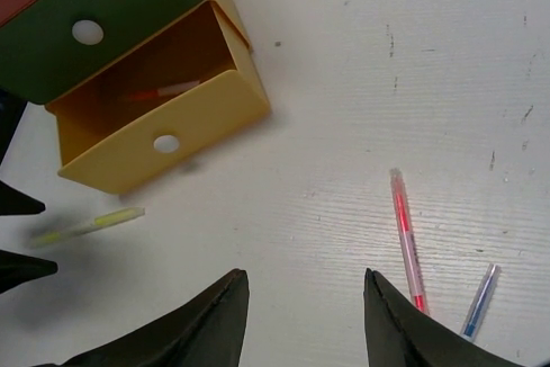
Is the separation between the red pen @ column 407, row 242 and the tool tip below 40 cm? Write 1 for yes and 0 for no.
1
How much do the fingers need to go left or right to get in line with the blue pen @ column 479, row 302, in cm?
It comes to 11.3 cm right.
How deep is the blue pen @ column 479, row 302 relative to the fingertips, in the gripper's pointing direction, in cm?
Around 7.3 cm to go.
